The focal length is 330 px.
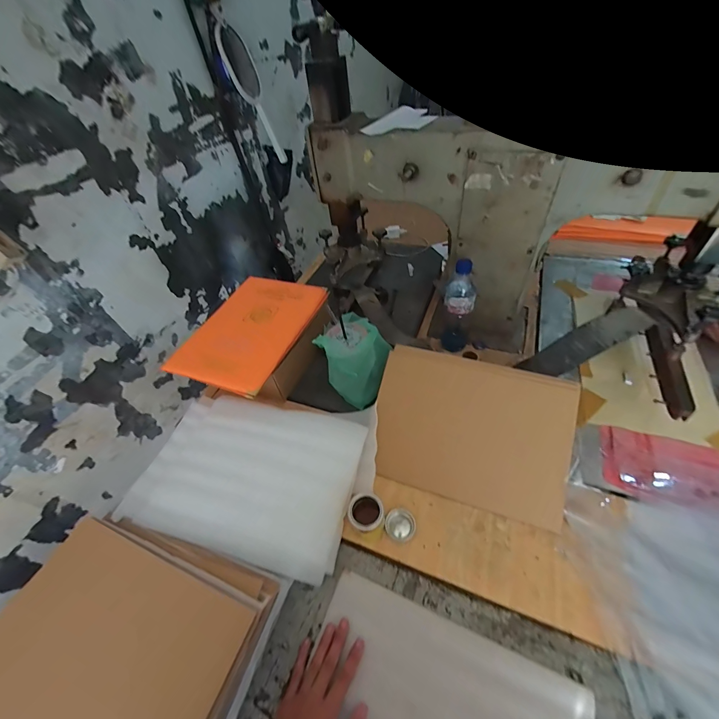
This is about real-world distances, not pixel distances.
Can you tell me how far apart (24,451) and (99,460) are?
0.21 meters

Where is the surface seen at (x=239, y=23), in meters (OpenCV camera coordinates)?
(-0.398, -1.111, 1.077)

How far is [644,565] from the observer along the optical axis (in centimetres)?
46.7

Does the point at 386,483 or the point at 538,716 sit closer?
the point at 538,716

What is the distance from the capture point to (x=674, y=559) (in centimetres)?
46.8

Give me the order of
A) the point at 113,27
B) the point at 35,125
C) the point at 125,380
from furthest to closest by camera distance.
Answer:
1. the point at 125,380
2. the point at 113,27
3. the point at 35,125

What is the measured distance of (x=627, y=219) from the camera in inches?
40.48

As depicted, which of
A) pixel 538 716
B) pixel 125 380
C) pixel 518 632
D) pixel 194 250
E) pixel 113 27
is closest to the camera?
pixel 538 716

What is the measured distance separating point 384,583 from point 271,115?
1.64 m

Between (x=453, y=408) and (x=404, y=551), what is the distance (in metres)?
0.25

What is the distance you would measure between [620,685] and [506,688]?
13.6 centimetres

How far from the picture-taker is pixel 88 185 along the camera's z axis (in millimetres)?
824

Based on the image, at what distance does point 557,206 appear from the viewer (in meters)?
0.56

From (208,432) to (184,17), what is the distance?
1.16 meters

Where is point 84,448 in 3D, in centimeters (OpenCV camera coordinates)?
(-82.5, 26.7, 97.7)

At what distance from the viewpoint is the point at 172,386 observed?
1202 millimetres

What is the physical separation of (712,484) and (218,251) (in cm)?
145.9

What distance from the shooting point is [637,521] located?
0.51 meters

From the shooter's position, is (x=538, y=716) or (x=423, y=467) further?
(x=423, y=467)

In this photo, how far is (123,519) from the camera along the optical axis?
0.54 m

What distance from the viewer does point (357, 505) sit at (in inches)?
20.77

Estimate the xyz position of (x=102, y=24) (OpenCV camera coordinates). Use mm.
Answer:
(-608, -794, 771)

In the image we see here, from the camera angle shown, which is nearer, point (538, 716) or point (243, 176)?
point (538, 716)
